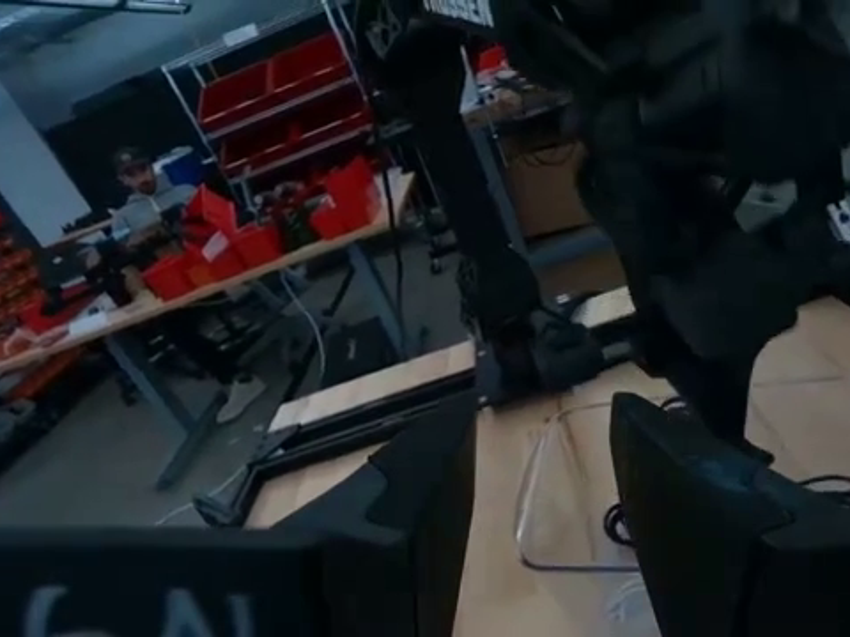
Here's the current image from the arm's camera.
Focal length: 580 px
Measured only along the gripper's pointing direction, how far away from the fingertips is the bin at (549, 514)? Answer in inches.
13.1 in along the approach axis.
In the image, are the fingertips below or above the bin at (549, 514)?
In the image, the fingertips are above the bin at (549, 514).
